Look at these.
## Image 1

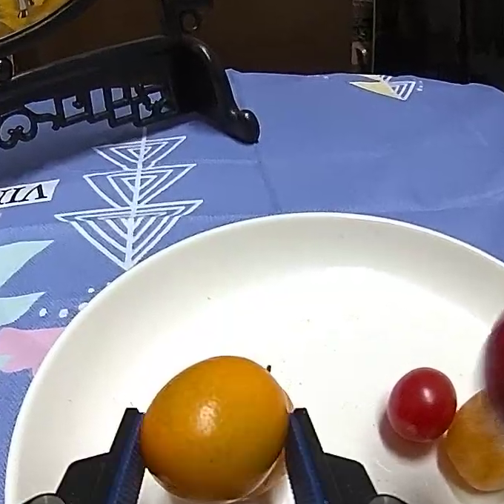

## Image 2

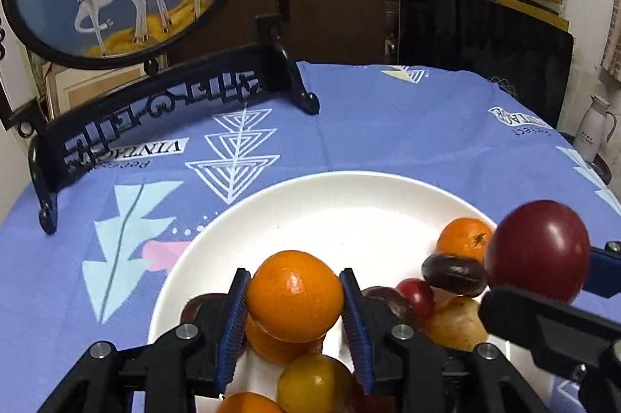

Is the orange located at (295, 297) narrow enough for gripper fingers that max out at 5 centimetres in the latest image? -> yes
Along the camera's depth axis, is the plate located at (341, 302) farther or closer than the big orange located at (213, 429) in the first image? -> farther
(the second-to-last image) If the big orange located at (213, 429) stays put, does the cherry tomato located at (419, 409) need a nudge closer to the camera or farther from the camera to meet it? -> closer
